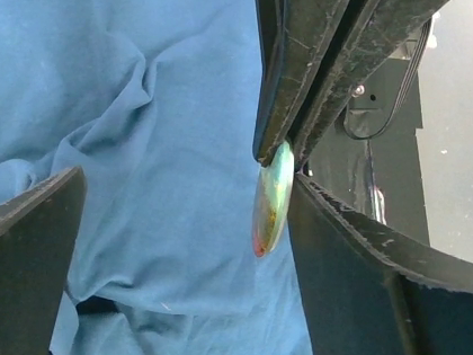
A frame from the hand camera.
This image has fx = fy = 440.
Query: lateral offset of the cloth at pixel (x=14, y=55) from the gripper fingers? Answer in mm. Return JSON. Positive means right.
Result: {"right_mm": -132}
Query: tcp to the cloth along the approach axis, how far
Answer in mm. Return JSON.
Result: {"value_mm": 160}
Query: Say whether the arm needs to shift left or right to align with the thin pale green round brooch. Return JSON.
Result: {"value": "right"}
